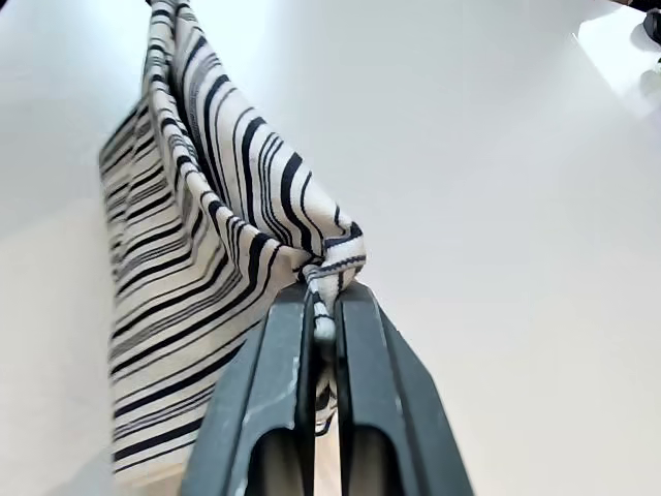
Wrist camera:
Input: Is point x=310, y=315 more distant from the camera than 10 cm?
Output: nope
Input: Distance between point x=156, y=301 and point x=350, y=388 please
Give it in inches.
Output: ~6.4 in
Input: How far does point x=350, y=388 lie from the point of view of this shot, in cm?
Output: ~5.9 cm
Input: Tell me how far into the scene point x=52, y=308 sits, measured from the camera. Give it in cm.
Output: ~19.0 cm
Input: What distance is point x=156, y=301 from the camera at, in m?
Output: ~0.183 m
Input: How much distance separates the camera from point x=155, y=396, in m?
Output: ~0.167 m
